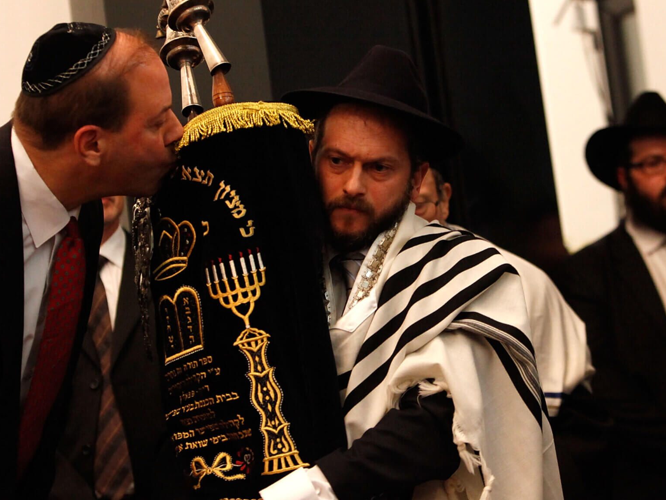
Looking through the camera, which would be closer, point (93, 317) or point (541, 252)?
point (93, 317)

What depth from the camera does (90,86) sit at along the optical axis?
237cm

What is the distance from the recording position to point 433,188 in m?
3.89

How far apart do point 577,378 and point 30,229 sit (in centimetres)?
213

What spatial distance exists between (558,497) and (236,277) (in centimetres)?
107

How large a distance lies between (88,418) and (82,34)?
1.52 meters

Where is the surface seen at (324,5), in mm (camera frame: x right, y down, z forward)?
(-36, -977, 3909)

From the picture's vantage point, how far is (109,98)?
7.84ft

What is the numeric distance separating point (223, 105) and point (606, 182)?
325 centimetres

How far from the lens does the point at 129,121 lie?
7.91ft

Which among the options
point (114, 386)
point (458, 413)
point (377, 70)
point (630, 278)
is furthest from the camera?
point (630, 278)

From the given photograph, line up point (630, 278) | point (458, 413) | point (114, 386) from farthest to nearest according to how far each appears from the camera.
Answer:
1. point (630, 278)
2. point (114, 386)
3. point (458, 413)

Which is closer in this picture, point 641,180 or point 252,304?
point 252,304

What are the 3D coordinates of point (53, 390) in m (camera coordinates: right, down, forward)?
(-0.74, 0.37, 2.60)

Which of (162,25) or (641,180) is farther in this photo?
(641,180)

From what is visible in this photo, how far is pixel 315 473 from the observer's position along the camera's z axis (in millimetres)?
2308

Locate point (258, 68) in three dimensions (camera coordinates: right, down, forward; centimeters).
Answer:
(-29, -69, 373)

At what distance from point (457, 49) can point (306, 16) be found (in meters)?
0.94

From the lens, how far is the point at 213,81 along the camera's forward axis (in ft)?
8.09

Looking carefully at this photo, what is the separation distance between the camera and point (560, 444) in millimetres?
3535

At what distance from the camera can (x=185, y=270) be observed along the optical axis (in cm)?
245

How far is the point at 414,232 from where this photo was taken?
278 cm

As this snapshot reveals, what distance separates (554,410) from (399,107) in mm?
1480
